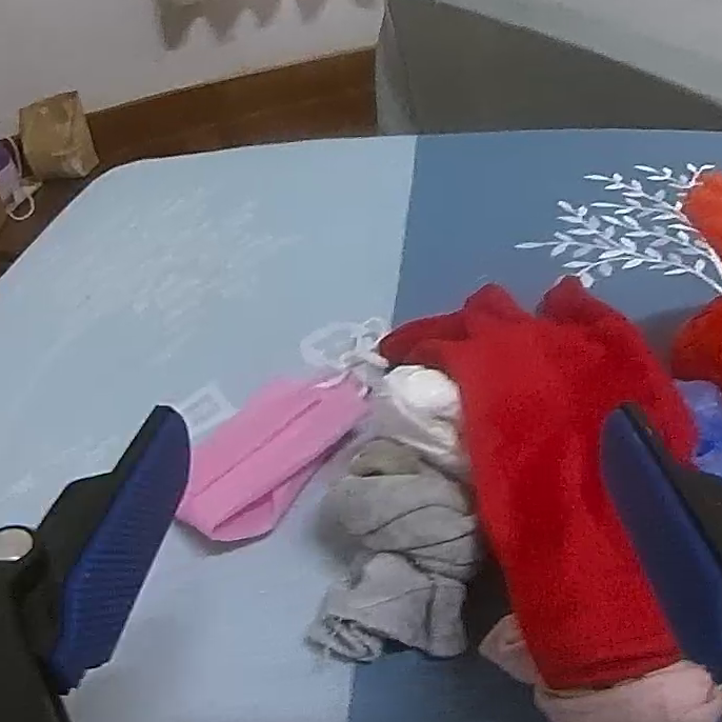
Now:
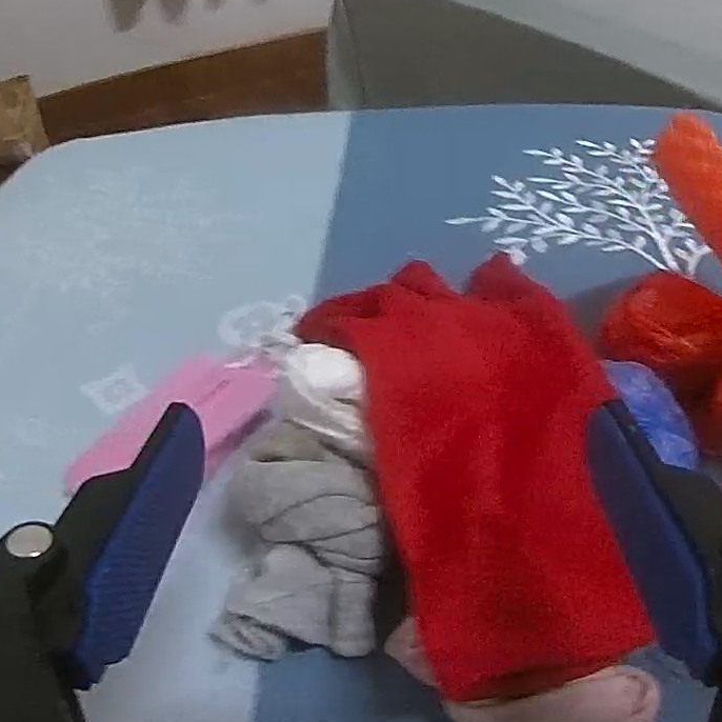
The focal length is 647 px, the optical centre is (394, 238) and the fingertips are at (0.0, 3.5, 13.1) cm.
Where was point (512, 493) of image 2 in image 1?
[594, 503]
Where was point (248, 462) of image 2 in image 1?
[348, 477]
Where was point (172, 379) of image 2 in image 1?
[258, 398]
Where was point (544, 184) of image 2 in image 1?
[607, 209]
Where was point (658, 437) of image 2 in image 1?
out of view
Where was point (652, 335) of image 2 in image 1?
[717, 355]
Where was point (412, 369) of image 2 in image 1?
[500, 389]
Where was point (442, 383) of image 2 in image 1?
[528, 402]
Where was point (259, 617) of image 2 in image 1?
[361, 621]
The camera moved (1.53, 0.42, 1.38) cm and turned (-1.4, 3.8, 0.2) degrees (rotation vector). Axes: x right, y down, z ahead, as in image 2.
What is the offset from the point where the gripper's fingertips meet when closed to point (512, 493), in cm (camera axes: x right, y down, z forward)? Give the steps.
Match in image 1: (594, 503)
Lens distortion: too large to triangulate
Depth by eye ≈ 15.2 cm
Right of the camera ≈ 3.0 cm
Down from the camera ≈ 6.4 cm
Offset = (right, down, depth) - fingertips = (3.0, 6.4, 15.2) - (0.0, 3.5, 13.1) = (3.0, 2.9, 2.1) cm
If I closed now, would that point be between the fingertips? no
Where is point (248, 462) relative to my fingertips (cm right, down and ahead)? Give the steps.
Match in image 1: (348, 477)
Lens distortion: too large to triangulate
Depth by eye ≈ 17.2 cm
Right of the camera ≈ -4.1 cm
Down from the camera ≈ 6.3 cm
Offset = (right, down, depth) - fingertips = (-4.1, 6.3, 17.2) - (0.0, 3.5, 13.1) = (-4.1, 2.8, 4.1) cm
If I closed now, would that point be between the fingertips? no
